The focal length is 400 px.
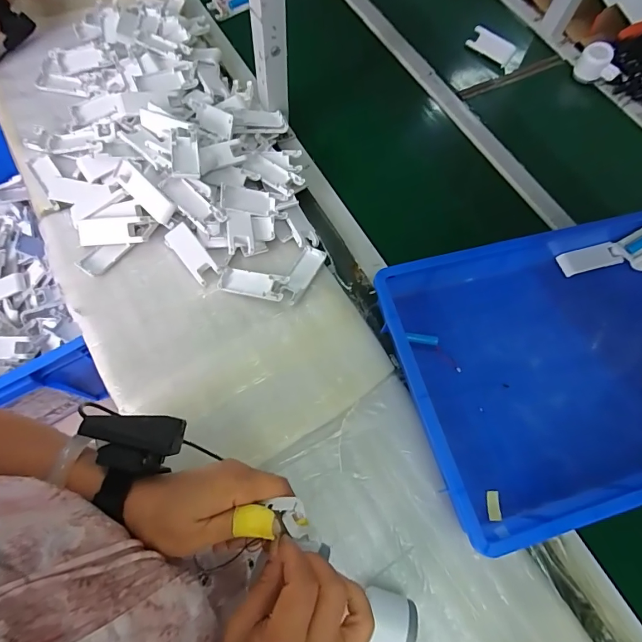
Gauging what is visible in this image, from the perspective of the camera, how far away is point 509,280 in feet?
2.067

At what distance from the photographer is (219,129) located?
0.641 meters

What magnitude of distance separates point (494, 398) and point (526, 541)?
0.621 ft

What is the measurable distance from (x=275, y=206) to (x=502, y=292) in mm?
381

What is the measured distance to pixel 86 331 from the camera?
0.576 m

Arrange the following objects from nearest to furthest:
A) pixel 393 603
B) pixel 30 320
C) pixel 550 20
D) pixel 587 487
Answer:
pixel 393 603 → pixel 587 487 → pixel 30 320 → pixel 550 20

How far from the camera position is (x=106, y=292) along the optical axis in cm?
58.8

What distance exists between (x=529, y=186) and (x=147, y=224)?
2.224 feet

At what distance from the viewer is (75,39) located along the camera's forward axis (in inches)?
29.60

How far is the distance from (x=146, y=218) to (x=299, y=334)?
0.294m

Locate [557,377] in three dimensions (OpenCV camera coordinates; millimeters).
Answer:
(347, 82, 586)

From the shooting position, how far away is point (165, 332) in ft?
1.860

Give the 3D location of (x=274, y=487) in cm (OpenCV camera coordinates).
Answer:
(-3.5, 12.3, 29.6)

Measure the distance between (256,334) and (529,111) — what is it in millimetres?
754

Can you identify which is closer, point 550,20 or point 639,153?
point 639,153

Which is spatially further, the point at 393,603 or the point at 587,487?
the point at 587,487

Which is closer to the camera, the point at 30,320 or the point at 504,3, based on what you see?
the point at 30,320

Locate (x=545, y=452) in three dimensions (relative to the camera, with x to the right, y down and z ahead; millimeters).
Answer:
(306, 180, 545)

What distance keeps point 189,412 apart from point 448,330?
1.262ft

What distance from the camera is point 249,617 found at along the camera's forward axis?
262 mm

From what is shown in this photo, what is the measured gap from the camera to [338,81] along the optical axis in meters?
0.882

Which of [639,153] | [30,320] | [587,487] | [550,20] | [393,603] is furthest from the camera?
[550,20]

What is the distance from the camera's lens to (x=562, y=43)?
911 millimetres
